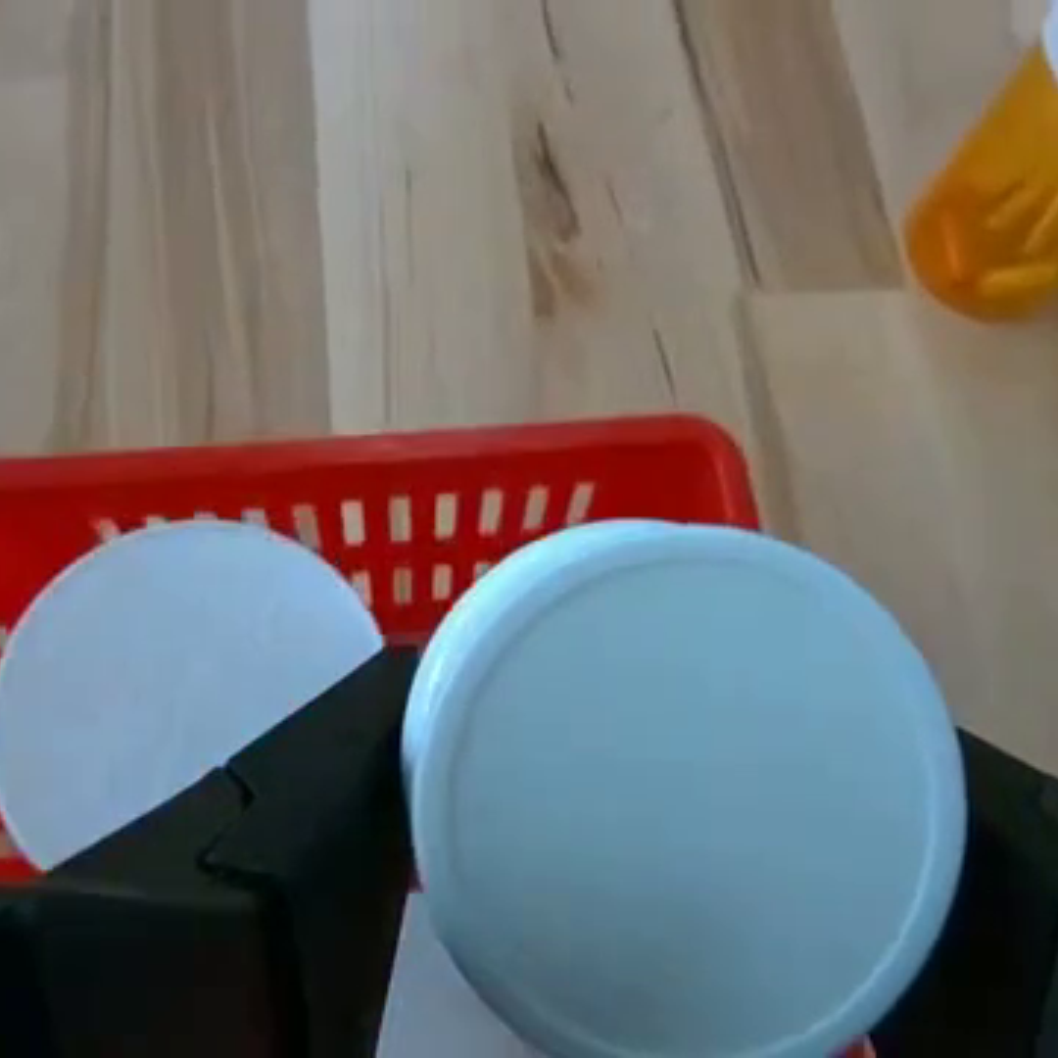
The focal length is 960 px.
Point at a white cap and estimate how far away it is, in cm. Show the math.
Pixel: (689, 803)
Opposite edges: (409, 790), (962, 790)
Size in pixels = 962 − 409 = 553 px
Real size ≈ 3.8 cm
Distance = focal length × real size / size in pixels = 960 × 3.8 / 553 = 6.6 cm
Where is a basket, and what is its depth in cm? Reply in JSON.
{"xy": [415, 504], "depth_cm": 13.3}
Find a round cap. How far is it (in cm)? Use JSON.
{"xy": [201, 627], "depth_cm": 11.0}
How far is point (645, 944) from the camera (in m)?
0.062
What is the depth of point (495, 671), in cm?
6.4
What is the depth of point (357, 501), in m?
0.133
